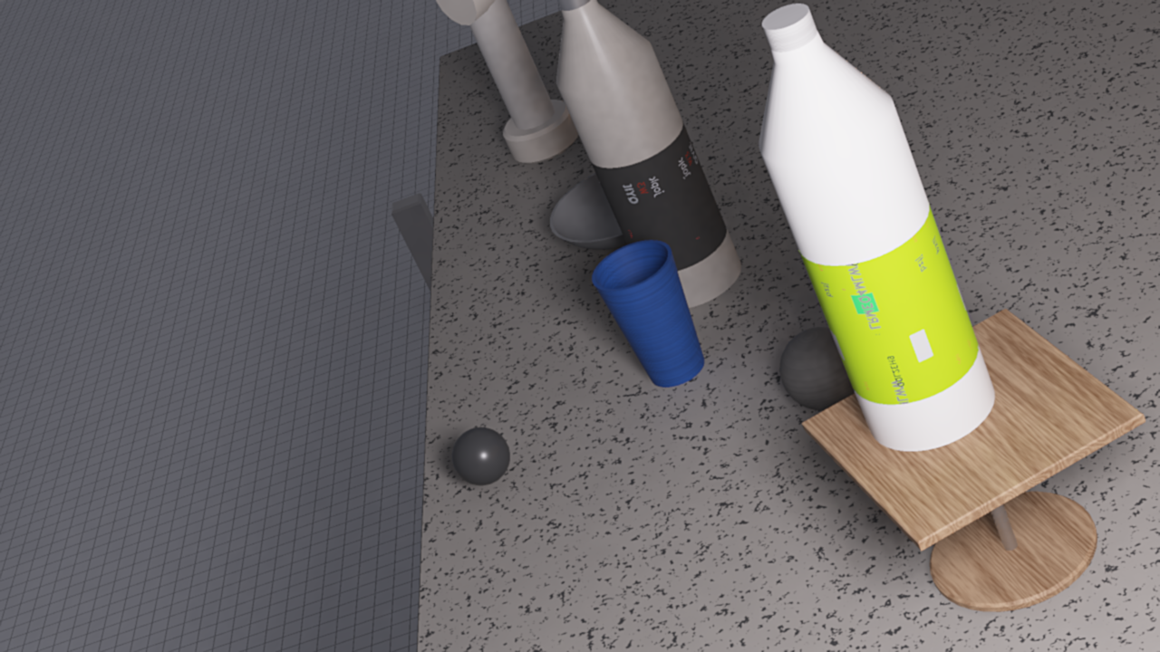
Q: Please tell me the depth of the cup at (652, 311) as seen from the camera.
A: Roughly 6 feet.
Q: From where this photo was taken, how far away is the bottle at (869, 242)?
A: Roughly 4 feet.
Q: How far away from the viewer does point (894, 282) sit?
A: Roughly 4 feet.
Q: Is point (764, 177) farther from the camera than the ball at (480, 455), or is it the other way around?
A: Point (764, 177).
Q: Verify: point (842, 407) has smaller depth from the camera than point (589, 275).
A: Yes.
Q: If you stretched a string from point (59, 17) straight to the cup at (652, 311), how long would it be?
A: Roughly 16 feet.
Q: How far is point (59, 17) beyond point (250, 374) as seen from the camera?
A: Roughly 7 feet.
